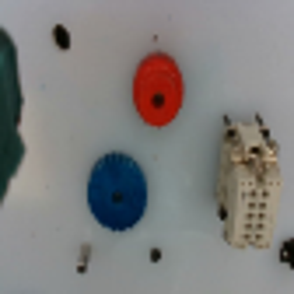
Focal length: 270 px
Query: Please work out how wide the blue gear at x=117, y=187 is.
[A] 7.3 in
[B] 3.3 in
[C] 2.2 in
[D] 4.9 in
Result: C
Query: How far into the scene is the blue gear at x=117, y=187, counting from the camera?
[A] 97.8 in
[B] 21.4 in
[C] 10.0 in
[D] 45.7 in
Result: C
